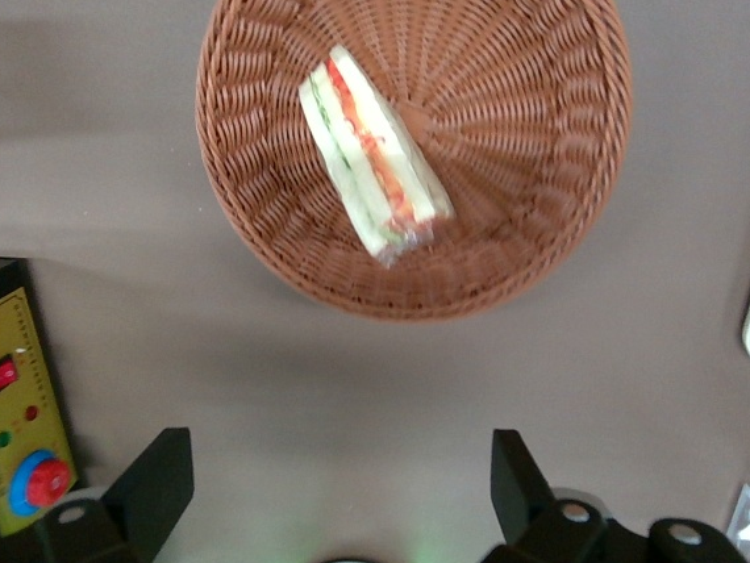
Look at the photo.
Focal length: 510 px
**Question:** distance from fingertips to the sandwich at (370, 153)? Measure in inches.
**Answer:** Around 7.8 in.

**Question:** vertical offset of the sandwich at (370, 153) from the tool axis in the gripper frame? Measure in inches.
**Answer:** Up by 3.9 in.

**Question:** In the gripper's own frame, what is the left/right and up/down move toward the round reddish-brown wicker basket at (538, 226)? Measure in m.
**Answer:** Right by 0.131 m, up by 0.049 m.

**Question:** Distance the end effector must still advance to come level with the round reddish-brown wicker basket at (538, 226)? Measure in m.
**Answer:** Around 0.233 m.

